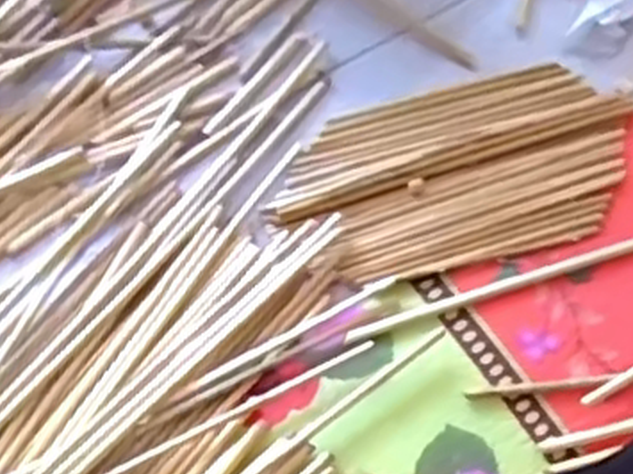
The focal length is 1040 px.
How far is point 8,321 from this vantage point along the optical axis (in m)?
0.775

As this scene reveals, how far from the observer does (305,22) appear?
865mm

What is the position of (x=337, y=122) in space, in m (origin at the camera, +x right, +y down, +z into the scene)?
(0.019, -0.088, 0.824)

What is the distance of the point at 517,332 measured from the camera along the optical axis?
28.51 inches

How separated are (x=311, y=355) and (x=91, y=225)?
19.8 centimetres

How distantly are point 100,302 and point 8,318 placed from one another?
66mm

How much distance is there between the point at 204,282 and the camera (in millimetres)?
772

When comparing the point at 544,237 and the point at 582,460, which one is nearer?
the point at 582,460

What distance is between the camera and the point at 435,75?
833 millimetres

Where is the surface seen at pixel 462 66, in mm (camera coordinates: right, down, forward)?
(118, -134, 837)

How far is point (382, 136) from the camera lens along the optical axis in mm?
811

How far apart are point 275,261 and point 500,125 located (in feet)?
0.659

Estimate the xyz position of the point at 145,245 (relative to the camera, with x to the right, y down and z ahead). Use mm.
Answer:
(-124, 8, 791)

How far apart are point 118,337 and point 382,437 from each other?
0.665 feet

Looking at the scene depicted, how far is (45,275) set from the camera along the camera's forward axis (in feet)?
2.594

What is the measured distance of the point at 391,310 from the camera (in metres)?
0.746

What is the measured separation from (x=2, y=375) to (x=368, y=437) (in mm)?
260

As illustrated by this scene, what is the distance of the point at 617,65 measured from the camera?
848 mm

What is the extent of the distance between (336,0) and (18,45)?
9.72 inches

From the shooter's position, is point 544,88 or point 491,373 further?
point 544,88
